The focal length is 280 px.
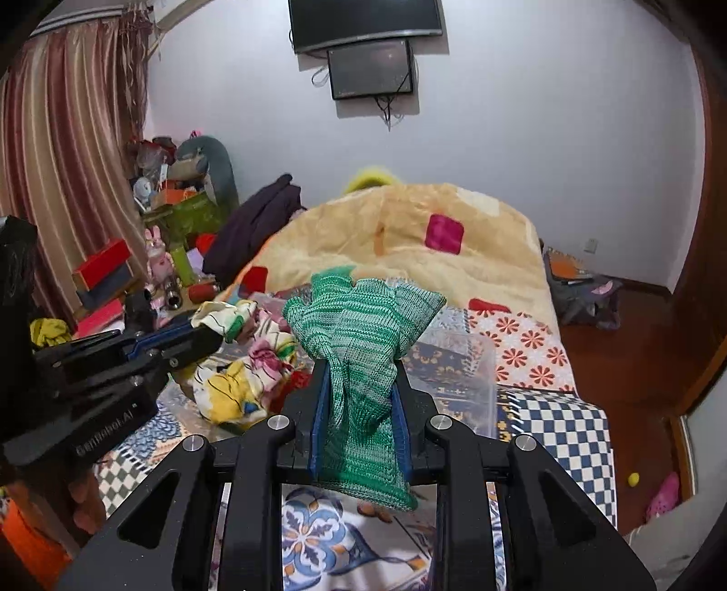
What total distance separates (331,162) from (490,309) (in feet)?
4.153

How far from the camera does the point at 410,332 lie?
0.394ft

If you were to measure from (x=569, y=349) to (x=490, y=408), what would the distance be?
114.6 cm

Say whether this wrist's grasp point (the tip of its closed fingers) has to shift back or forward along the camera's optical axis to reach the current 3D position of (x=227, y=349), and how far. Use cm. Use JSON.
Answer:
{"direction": "forward", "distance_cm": 2.8}

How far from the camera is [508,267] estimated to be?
1.831ft

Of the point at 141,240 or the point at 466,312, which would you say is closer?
the point at 466,312

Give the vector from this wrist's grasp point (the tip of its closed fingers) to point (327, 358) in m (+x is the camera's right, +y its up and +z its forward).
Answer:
(-0.012, 0.013, -0.017)

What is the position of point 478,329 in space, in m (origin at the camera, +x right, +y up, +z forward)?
(0.204, -0.046, 0.432)

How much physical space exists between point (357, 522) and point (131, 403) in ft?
0.619

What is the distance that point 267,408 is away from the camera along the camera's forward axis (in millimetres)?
136

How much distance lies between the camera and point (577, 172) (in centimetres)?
98.4

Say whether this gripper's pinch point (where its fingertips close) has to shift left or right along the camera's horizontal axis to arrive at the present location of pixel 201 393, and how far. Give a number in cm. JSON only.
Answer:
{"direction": "left", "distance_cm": 8.2}

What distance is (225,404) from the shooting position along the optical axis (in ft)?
0.415

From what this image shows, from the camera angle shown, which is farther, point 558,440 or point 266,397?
point 558,440

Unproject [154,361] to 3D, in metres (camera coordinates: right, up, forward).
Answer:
(-0.099, -0.029, 0.110)

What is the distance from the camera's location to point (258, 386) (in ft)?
0.444

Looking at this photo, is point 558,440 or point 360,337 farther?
point 558,440

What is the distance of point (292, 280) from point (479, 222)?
457 millimetres

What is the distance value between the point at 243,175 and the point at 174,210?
50.9 centimetres

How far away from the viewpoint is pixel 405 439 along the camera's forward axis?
7.4 cm

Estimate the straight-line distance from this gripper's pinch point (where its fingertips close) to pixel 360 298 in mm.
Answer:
38

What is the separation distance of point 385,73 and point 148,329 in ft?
4.527

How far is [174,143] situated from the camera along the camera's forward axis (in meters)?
1.492

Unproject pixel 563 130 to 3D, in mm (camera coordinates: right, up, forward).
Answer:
(1019, 835, 893)

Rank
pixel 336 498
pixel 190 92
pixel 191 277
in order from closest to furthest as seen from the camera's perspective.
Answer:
pixel 336 498 < pixel 191 277 < pixel 190 92

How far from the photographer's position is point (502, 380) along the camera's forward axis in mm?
337

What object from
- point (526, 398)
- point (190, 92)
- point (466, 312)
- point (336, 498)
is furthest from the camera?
point (190, 92)
